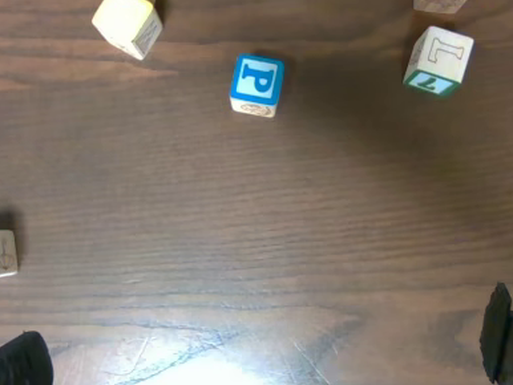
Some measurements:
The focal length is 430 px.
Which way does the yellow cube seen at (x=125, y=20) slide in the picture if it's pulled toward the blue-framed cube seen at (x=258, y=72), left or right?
right

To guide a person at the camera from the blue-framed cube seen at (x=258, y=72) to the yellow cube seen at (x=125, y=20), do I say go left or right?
left

